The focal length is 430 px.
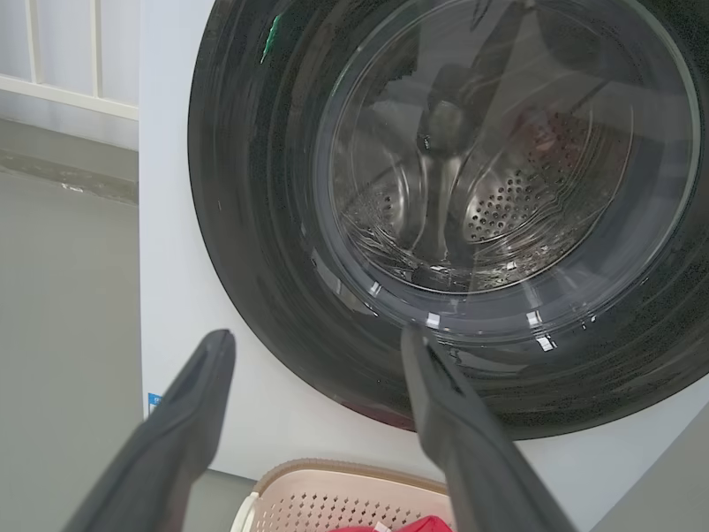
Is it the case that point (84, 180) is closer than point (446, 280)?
No

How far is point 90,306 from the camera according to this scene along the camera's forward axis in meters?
0.747

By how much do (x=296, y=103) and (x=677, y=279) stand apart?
317 millimetres

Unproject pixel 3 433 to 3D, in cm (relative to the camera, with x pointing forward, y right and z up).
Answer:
(51.4, -44.4, -21.3)

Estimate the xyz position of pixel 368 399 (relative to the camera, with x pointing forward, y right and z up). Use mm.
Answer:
(403, 13, -124)

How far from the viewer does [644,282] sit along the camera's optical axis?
353 millimetres

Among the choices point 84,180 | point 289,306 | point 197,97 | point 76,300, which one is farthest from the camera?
point 84,180

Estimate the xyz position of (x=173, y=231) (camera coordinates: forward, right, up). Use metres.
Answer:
(0.383, -0.164, 0.031)

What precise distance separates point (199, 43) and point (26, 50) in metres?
1.060

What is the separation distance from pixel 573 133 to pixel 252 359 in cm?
35.1

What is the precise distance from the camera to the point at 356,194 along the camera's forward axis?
377 millimetres

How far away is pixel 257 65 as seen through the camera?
0.286 m

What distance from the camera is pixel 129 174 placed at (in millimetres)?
1031

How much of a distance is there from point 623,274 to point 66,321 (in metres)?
0.790

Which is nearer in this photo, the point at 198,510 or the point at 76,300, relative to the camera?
the point at 198,510

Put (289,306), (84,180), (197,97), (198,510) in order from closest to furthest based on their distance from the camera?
(197,97), (289,306), (198,510), (84,180)

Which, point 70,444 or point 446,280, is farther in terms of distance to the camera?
point 70,444

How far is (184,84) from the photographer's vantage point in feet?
1.071

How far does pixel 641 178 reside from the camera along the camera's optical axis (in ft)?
1.106

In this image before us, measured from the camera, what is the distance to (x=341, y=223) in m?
0.383

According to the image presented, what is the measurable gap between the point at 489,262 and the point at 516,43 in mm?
181

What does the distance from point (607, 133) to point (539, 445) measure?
318mm

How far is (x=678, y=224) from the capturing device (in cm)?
32.9
